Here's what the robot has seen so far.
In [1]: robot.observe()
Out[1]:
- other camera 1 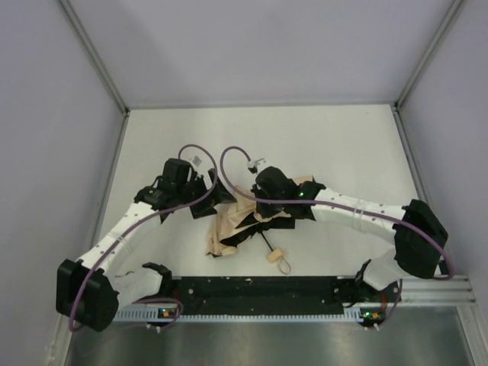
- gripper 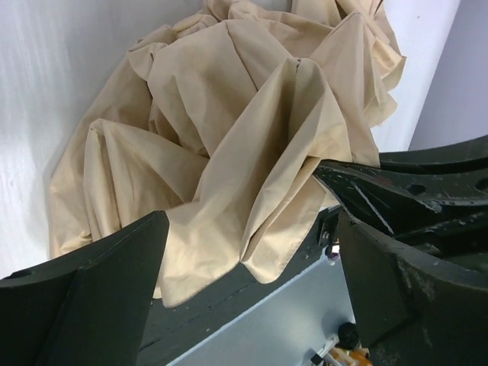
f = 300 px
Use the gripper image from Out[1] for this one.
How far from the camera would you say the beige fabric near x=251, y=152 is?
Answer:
16.4cm
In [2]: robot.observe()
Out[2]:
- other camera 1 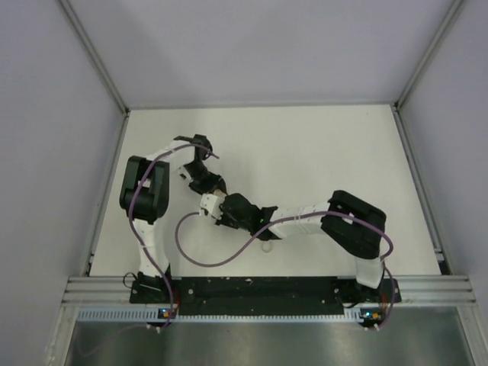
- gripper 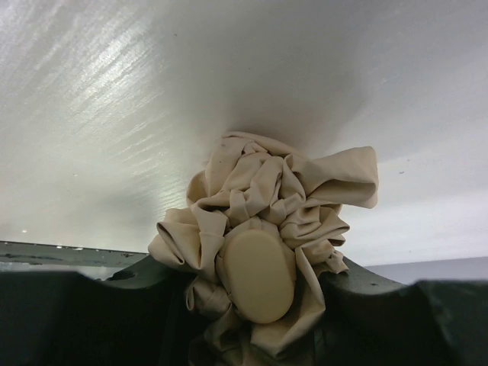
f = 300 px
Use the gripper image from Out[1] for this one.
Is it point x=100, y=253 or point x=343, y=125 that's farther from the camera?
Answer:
point x=343, y=125
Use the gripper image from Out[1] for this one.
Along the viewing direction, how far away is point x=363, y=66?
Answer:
20.0cm
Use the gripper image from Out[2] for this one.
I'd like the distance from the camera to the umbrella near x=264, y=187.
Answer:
8.7cm
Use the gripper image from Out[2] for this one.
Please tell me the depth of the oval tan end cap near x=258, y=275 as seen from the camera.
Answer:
8.0cm
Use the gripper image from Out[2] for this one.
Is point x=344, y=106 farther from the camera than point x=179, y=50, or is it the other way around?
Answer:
point x=344, y=106
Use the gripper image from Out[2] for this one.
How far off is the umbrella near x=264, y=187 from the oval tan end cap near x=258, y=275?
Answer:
2.5cm
